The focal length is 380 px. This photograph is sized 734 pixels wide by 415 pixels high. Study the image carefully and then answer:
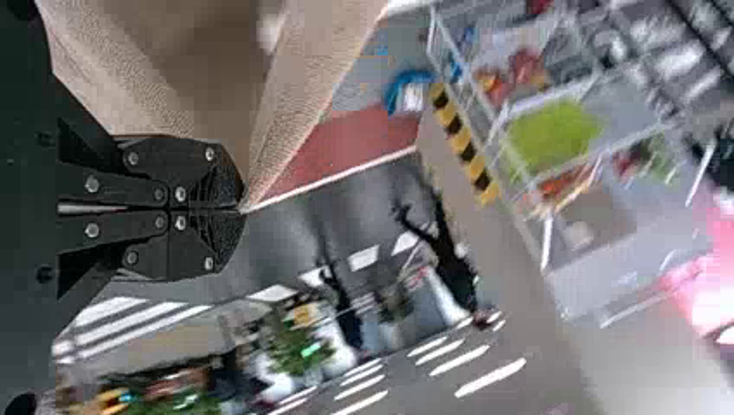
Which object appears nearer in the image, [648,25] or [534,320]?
[534,320]

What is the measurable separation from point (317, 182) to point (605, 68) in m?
2.197

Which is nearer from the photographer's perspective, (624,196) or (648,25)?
(624,196)

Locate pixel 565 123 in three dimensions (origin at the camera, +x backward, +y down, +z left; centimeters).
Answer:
(-149.4, -33.0, -77.0)

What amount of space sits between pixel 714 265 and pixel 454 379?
5.536m

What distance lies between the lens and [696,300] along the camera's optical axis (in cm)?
201.0

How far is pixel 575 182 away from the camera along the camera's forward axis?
4.670 ft

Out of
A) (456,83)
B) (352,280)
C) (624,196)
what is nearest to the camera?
(456,83)

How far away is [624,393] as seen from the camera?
1.816 meters

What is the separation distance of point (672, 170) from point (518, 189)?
594mm

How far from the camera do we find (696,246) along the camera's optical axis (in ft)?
5.094

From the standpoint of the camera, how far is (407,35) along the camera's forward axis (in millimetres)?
1809

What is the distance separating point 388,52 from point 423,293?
11.600 metres

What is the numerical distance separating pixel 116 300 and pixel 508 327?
375.1 cm

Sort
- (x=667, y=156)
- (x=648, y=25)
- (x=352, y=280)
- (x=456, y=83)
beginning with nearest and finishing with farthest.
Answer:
(x=667, y=156) < (x=456, y=83) < (x=648, y=25) < (x=352, y=280)

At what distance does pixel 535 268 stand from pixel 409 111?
1142mm

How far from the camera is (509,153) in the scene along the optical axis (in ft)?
5.152

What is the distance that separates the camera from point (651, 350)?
6.129 feet

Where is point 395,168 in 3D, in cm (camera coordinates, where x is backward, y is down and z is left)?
(-353.6, -35.2, -21.5)

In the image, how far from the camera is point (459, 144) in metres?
2.244

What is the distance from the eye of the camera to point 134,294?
3.872m

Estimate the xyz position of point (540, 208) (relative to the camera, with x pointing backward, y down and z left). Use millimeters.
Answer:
(-1368, 9, -614)
